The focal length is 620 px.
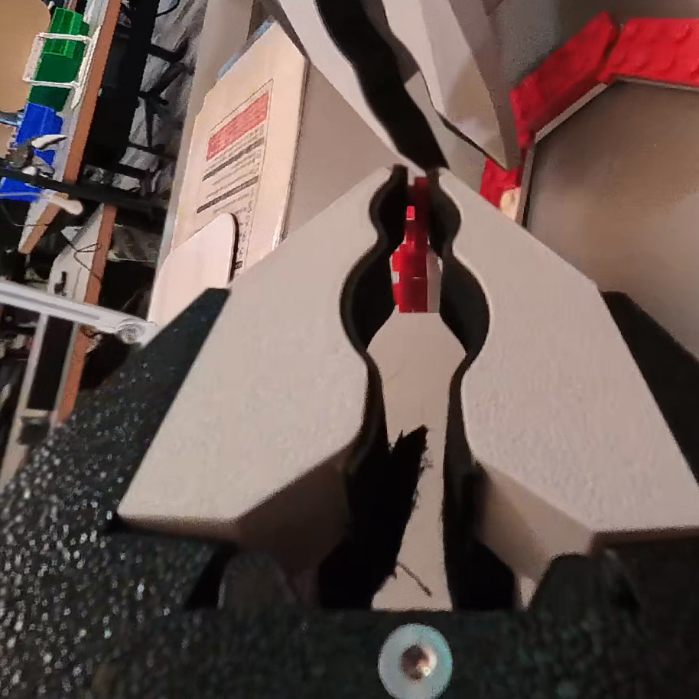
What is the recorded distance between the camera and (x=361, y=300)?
0.328 feet

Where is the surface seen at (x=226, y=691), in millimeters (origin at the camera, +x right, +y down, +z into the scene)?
(-9, 25, 55)

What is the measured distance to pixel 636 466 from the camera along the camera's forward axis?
0.231ft

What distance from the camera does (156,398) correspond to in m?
0.083

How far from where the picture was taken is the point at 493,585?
0.591 ft

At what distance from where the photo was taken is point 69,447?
0.257 feet

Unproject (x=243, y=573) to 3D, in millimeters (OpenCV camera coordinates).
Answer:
(-9, 20, 65)

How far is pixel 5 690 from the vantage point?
0.060 m

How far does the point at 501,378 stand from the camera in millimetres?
81

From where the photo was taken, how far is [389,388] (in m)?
0.234

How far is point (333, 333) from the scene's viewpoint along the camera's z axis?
0.293 ft
